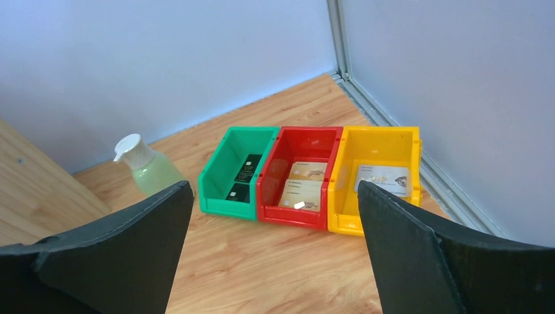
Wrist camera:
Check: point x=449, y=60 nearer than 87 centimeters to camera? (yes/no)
yes
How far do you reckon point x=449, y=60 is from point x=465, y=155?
about 13.5 centimeters
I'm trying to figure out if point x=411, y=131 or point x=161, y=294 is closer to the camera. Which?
point x=161, y=294
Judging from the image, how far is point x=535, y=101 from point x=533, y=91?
about 1.0 centimeters
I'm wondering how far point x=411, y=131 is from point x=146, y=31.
about 59.8 centimeters
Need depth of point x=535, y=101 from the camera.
about 26.3 centimeters
